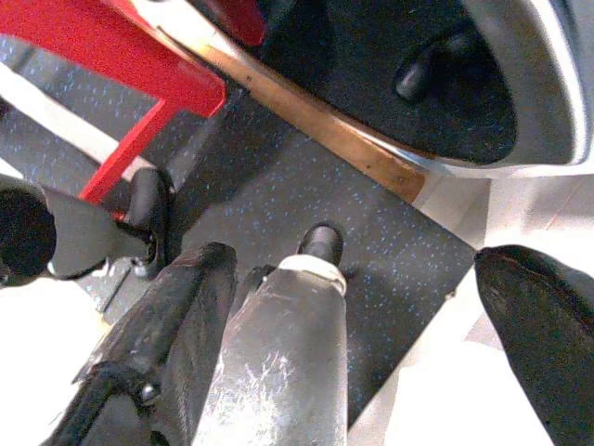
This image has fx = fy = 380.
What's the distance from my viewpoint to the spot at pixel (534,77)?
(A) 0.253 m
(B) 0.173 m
(B) 0.173 m
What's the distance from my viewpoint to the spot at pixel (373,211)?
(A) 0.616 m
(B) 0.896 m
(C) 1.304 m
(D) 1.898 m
(A) 0.616 m
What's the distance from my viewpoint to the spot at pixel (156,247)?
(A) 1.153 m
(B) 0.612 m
(B) 0.612 m
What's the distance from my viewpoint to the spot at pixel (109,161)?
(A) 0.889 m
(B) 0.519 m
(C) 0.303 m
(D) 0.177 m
(B) 0.519 m
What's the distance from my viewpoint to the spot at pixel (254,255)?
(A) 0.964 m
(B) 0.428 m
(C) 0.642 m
(C) 0.642 m
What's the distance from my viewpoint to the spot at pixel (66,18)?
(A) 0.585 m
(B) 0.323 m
(B) 0.323 m
